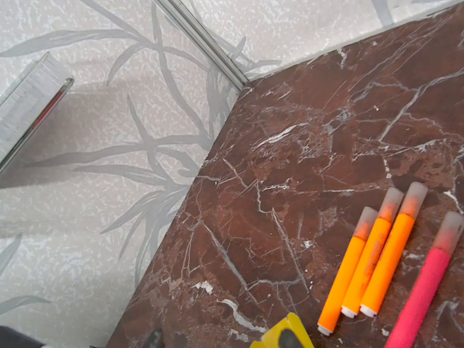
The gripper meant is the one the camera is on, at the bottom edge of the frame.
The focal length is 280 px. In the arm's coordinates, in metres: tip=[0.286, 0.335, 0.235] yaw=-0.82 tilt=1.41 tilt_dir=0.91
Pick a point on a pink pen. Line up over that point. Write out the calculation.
Pink pen: at (424, 296)
Where the gripper would land: below the picture
Error right in the picture ≈ 0.040 m
Error up in the picture ≈ 0.082 m
Picture right, in the arm's axes = (cos(yaw), sin(yaw)) = (cos(-0.82), sin(-0.82)) = (0.682, -0.731)
Picture up, in the arm's axes = (-sin(yaw), cos(yaw)) = (0.731, 0.682)
Move = error right × picture right + error up × picture up = 0.040 × (0.682, -0.731) + 0.082 × (0.731, 0.682) = (0.087, 0.027) m
New position = tip + move = (0.286, 0.335) + (0.087, 0.027) = (0.373, 0.362) m
Distance to move = √(0.087² + 0.027²) = 0.091 m
Already lined up (within 0.02 m)? 0.091 ≥ 0.02, so no
